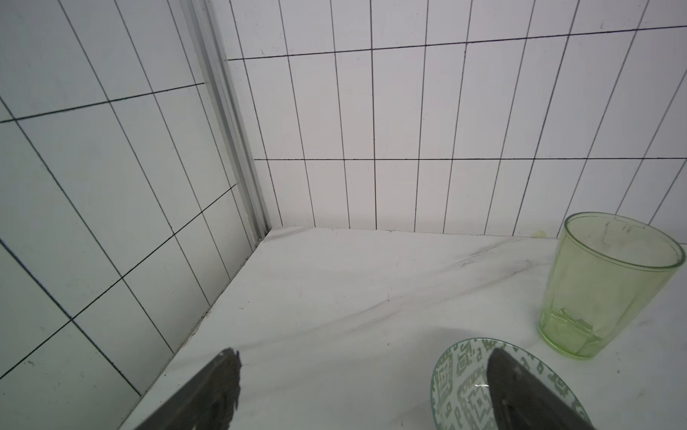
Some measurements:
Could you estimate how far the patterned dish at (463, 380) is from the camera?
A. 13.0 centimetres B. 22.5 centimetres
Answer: B
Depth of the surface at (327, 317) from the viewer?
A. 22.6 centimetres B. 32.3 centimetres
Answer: B
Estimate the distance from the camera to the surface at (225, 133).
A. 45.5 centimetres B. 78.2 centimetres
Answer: A
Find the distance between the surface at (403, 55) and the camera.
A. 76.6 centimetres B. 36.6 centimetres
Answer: B
